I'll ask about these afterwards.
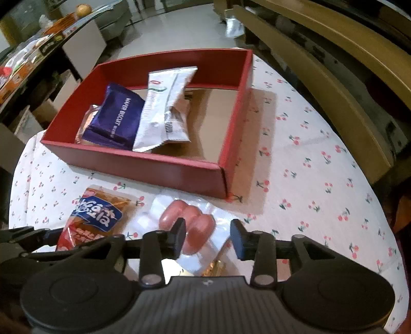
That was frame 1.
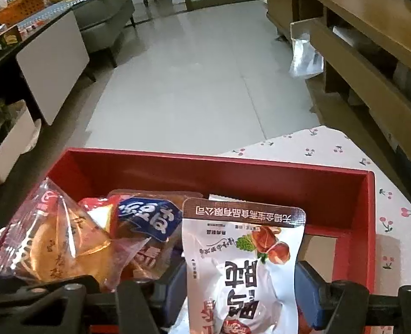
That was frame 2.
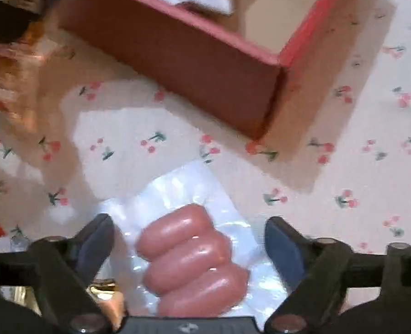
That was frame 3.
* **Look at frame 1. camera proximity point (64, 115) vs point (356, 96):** Point (356, 96).
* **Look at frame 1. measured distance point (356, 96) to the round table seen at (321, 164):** 0.135 metres.
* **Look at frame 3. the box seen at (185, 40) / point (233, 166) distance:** 0.074 metres.
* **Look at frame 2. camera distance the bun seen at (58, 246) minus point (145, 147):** -0.777 metres.
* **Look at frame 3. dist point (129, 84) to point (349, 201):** 0.150 metres.
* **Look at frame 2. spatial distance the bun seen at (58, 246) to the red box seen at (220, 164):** 0.138 metres.
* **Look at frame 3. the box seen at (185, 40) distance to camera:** 0.147 metres.
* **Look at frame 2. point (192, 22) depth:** 1.989 metres.
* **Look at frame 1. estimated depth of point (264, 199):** 0.202 metres.
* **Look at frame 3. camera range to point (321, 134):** 0.196 metres.
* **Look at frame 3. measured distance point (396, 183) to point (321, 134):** 0.057 metres.
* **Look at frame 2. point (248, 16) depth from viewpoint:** 1.881 metres.
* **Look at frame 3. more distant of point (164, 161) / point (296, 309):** Point (164, 161).
